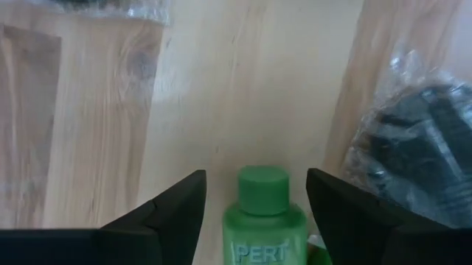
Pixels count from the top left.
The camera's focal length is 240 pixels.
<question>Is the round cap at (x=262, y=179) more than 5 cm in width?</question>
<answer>no</answer>
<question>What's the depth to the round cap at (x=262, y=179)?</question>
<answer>approx. 10.0 cm</answer>
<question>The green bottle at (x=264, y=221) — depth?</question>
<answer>approx. 9.6 cm</answer>
